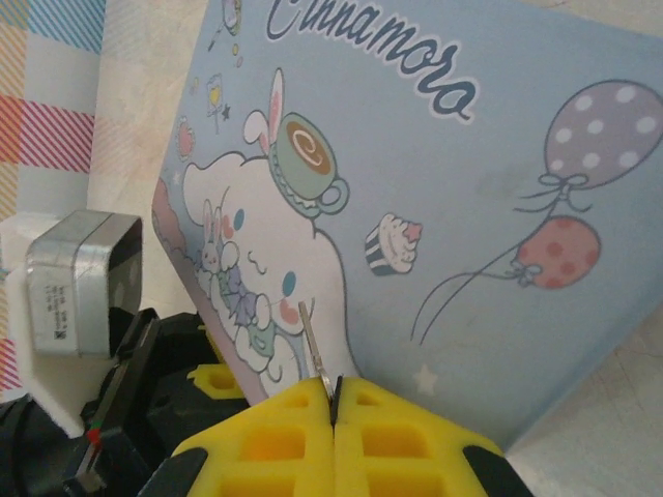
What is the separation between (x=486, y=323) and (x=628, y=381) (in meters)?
0.082

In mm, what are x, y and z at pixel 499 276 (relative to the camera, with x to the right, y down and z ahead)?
(31, 5, 72)

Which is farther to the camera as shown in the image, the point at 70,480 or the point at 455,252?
the point at 70,480

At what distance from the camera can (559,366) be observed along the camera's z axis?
2.68 inches

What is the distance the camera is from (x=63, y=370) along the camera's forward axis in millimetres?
143

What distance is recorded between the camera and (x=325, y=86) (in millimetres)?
111

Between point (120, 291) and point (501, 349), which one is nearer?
point (501, 349)

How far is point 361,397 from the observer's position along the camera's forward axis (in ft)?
0.270

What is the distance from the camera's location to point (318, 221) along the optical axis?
0.104m

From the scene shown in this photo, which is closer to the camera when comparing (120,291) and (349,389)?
(349,389)

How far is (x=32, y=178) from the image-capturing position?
0.571m

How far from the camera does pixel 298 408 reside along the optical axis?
3.04 inches

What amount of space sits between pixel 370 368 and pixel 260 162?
0.246ft

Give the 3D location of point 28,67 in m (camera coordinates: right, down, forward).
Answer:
(-0.399, -0.244, 0.539)

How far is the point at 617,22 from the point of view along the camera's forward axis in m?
0.125

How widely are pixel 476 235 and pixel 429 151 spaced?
2.0cm

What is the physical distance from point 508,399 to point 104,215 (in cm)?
14.6
